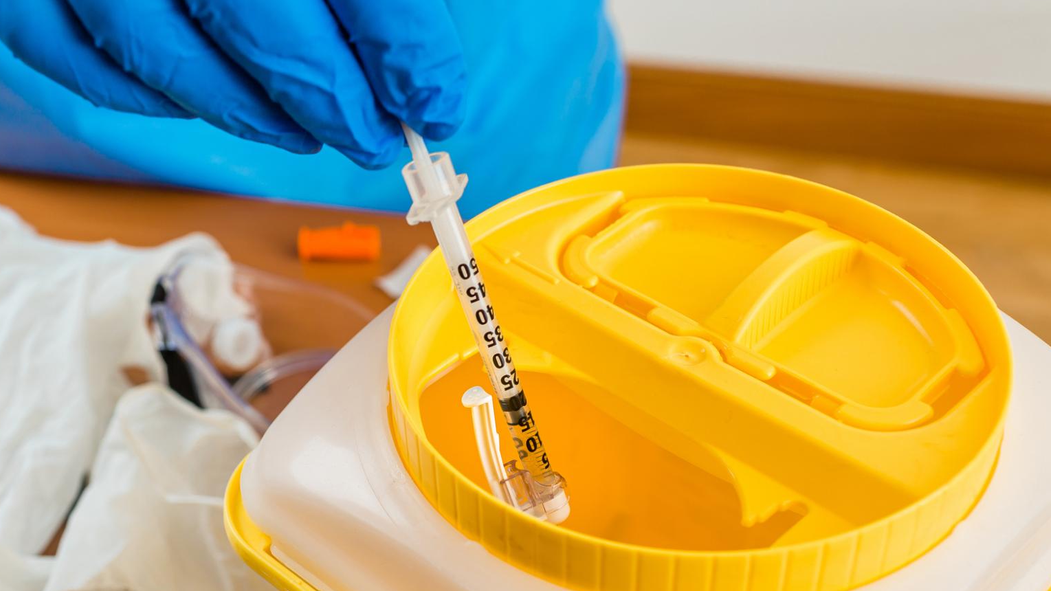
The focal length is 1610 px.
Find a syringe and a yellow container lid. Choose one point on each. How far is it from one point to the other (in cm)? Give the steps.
Syringe: pixel (488, 334), depth ≈ 40.6 cm
Yellow container lid: pixel (713, 385), depth ≈ 39.1 cm
Gap across the image ≈ 5.5 cm
Depth gap = 40.6 - 39.1 = 1.5 cm
Distance = √(gap across the image² + depth gap²) = √(5.5² + 1.5²) = 5.7 cm
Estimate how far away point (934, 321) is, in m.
0.403
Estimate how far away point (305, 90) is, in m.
0.411
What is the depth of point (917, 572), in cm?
36.0
